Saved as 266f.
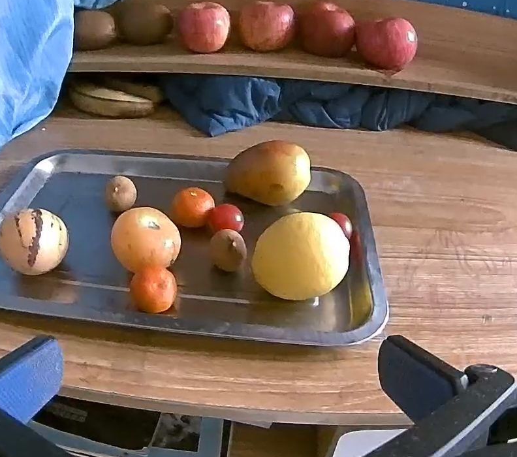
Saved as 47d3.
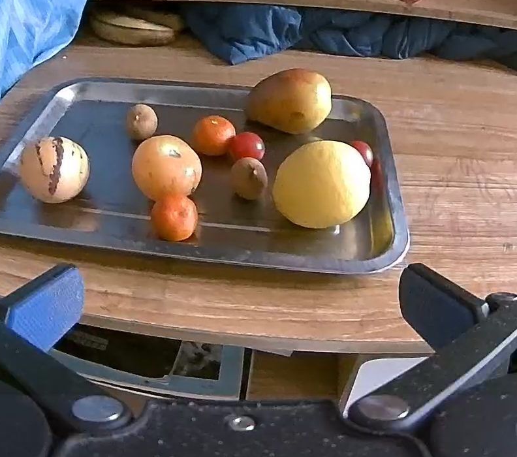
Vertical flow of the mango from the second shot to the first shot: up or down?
Down
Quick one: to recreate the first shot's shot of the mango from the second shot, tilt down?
No
